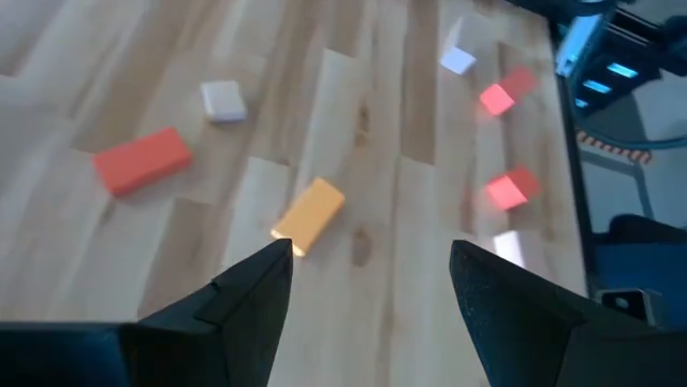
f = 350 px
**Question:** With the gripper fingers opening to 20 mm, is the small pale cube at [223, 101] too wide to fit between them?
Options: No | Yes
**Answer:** Yes

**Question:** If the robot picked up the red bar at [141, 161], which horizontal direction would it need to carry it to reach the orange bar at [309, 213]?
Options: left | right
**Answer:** right

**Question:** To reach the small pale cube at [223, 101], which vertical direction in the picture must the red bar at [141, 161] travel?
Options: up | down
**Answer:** up

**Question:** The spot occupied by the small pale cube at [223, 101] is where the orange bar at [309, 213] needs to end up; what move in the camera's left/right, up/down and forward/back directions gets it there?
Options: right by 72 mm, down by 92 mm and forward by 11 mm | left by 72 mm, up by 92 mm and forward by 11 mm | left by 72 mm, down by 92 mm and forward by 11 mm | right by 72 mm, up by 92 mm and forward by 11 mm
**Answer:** left by 72 mm, up by 92 mm and forward by 11 mm

